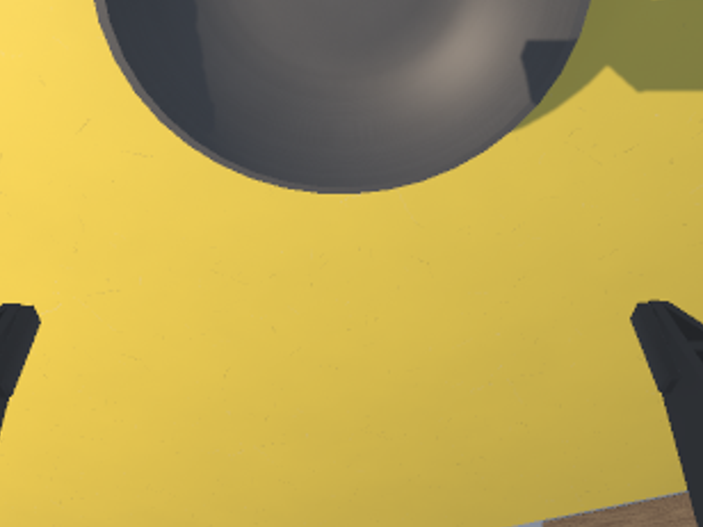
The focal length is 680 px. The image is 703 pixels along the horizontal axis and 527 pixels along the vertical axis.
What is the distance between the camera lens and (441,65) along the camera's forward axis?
22.1 cm

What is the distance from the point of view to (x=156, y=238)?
29.0 cm

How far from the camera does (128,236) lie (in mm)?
288

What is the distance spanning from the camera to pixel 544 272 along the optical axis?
0.312 m

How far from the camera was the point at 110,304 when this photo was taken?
321 millimetres

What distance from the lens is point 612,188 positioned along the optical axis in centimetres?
27.5

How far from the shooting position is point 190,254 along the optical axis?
29.7cm
